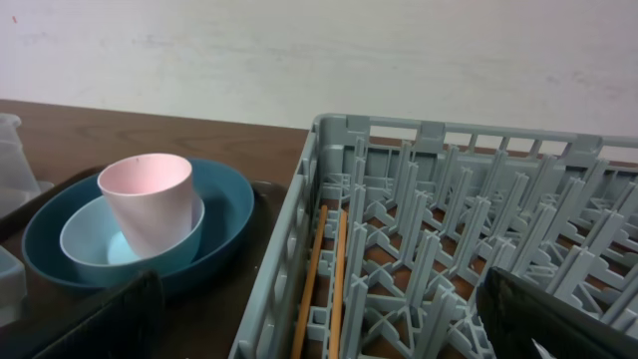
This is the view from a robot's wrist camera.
- Suppose the picture is rotated 360 degrees. Which side of the gripper would the pink cup @ x=145, y=183 then be on, right or left?
= left
- Of the two upright gridlines in a rule-of-thirds overlay, which one, right or left, is more distant from the pink cup @ x=145, y=183?
= right
- Suppose a robot must pull the light-blue bowl @ x=92, y=250, not push it, so it ends up further off-centre in the image. Which side of the light-blue bowl @ x=92, y=250 should the gripper hold, left or right?
= left
